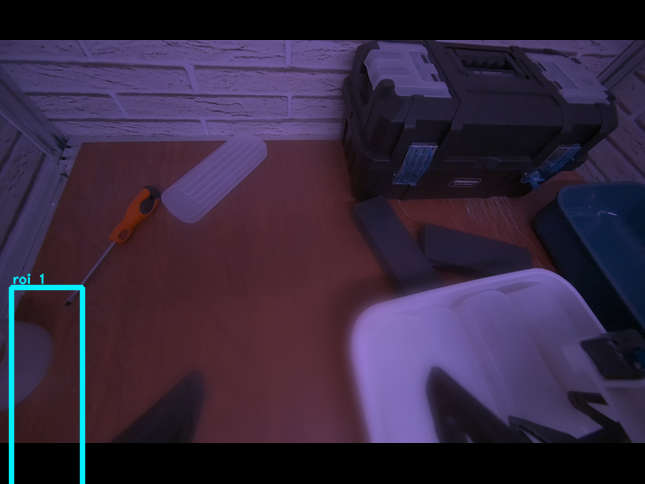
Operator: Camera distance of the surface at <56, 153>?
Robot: Around 44.9 cm.
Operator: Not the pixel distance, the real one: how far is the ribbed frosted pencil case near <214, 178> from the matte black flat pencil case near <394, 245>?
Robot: Around 34.9 cm.
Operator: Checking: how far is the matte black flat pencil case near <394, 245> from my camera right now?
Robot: Around 39.0 cm.
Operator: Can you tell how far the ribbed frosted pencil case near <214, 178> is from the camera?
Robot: Around 42.3 cm.
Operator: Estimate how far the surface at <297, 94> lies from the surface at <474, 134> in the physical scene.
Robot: Around 33.6 cm.
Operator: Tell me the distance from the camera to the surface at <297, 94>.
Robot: Around 46.8 cm.
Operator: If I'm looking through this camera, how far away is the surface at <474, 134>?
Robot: Around 33.1 cm.
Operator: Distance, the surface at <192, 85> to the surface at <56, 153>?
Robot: Around 30.4 cm.
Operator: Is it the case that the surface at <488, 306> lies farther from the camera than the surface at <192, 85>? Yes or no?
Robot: No.
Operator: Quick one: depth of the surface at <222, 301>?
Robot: Around 34.6 cm.
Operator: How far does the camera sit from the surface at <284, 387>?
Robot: Around 30.5 cm.
